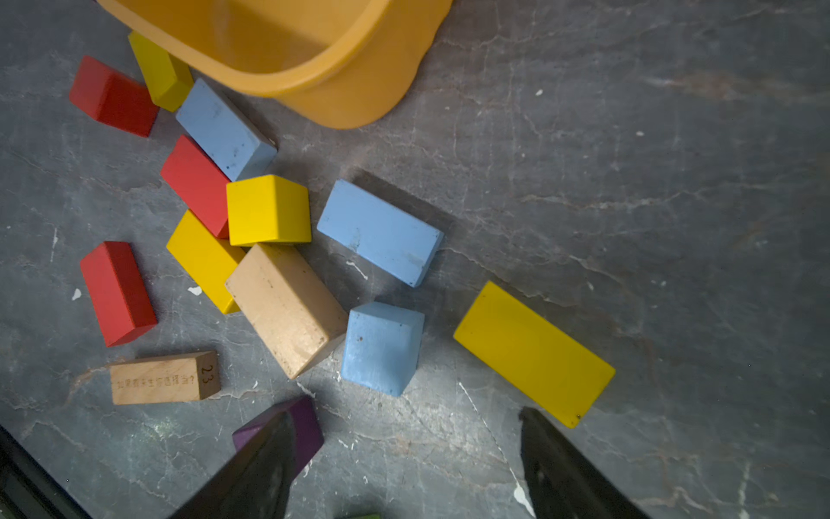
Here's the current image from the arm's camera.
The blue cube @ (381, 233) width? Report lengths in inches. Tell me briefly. Looks like 1.1 inches.
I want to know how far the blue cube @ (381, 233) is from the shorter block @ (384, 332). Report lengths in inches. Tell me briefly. Looks like 1.8 inches.
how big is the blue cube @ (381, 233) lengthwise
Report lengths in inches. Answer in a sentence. It measures roughly 2.4 inches.
